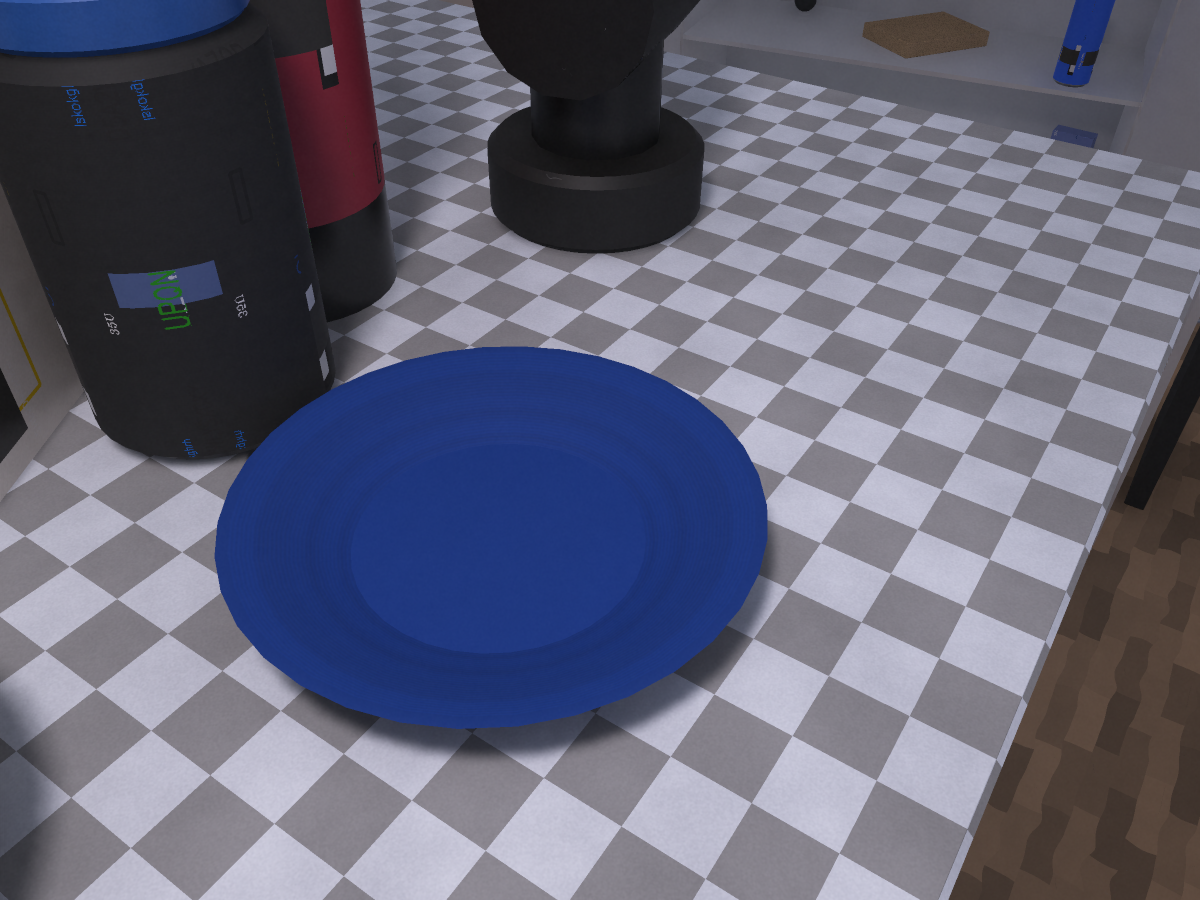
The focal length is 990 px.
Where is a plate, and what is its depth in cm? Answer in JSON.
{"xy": [491, 537], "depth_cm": 29.0}
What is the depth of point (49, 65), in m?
0.238
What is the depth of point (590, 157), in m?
0.417
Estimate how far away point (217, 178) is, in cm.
26.6
